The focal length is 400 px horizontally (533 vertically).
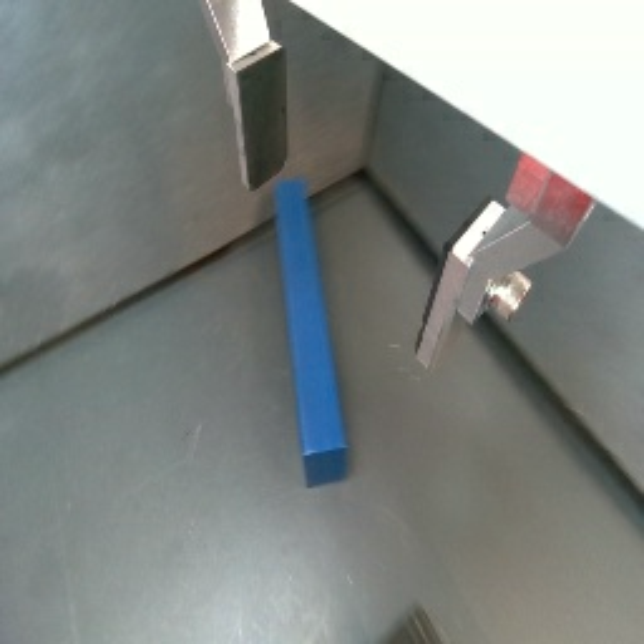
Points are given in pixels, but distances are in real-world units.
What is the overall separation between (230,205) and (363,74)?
0.128m

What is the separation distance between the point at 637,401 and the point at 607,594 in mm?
69

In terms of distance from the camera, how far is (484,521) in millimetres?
192

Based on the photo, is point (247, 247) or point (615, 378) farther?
point (247, 247)

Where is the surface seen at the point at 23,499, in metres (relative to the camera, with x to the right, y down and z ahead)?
(-0.154, 0.070, 0.207)

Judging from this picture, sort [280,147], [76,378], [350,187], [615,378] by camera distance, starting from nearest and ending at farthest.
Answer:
[280,147]
[615,378]
[76,378]
[350,187]

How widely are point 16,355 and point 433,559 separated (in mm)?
256

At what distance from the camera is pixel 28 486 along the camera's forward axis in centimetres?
21.0

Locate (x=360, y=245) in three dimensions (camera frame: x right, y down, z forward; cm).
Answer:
(3.3, -4.3, 28.3)

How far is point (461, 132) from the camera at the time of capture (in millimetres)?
259

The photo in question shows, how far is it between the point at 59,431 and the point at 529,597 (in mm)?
253

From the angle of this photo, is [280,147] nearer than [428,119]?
Yes

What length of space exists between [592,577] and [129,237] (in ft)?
0.952

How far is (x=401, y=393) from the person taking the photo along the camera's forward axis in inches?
8.93

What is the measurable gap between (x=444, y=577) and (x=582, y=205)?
0.477 feet

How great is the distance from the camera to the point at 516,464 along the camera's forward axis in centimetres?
20.5

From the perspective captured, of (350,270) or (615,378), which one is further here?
(350,270)

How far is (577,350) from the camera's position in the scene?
206mm

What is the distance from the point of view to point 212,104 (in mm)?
264

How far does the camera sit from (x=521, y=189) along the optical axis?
0.306 ft

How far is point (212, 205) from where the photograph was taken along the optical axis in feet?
0.890

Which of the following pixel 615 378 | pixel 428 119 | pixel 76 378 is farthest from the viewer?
pixel 428 119

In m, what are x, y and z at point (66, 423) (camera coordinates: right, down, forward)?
(-0.144, 0.043, 0.226)
